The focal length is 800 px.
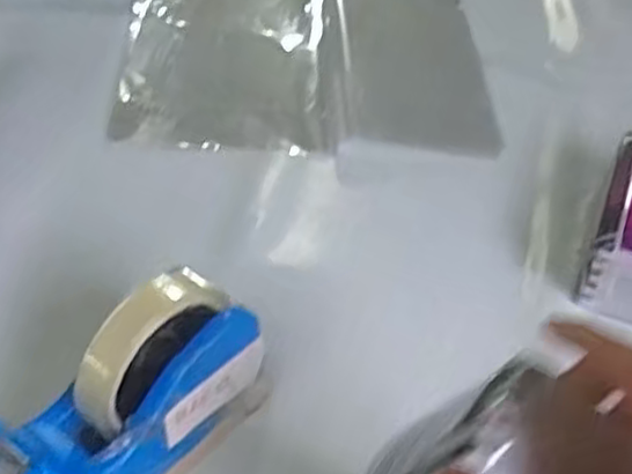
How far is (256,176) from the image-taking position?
618 millimetres

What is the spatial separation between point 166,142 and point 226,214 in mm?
87

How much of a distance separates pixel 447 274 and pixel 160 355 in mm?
239

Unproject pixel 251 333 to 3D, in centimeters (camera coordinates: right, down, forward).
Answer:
(-3.5, 5.3, 43.7)

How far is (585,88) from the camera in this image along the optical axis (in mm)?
691

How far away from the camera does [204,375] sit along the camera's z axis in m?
0.417

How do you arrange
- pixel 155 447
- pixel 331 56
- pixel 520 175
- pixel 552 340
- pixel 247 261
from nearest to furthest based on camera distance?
pixel 552 340
pixel 155 447
pixel 247 261
pixel 520 175
pixel 331 56

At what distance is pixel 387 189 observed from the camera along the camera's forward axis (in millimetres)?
616

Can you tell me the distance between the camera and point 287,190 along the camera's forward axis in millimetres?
609

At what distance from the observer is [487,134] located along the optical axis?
0.654 meters

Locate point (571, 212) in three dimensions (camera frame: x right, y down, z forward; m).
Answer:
(0.194, -0.019, 0.620)

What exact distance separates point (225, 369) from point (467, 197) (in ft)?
0.886

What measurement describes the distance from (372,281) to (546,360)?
11.17 inches

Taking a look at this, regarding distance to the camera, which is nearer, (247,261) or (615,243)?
(615,243)

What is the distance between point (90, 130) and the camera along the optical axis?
628 millimetres

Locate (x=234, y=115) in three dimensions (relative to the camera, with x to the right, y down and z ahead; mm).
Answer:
(-67, -100, 656)

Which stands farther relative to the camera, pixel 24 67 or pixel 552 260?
pixel 24 67

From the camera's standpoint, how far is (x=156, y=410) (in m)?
0.397

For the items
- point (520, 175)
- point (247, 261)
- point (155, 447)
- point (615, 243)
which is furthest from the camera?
point (520, 175)

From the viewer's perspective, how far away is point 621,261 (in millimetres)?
500

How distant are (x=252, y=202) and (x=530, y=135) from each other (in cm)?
23.6

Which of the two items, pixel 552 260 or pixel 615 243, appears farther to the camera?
pixel 552 260

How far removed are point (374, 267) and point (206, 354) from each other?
19.0 centimetres
